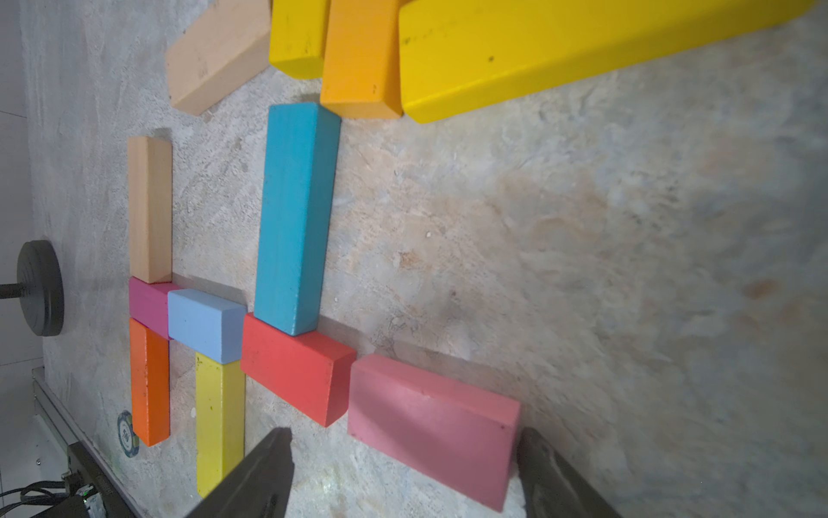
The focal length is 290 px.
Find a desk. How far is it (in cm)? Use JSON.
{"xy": [605, 269], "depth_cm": 8.3}
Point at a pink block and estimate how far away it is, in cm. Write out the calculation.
Pixel: (430, 431)
Endpoints: (348, 403), (512, 457)
Size in pixels = √((512 − 348)² + (457 − 403)²) = 173 px
Physical size ≈ 6.0 cm
Depth = focal length × physical size / size in pixels = 290 × 6.0 / 173 = 10.1 cm
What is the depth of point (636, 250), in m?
0.08
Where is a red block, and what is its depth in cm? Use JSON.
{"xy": [291, 363], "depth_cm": 13.0}
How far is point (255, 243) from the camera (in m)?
0.16
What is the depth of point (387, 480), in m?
0.13
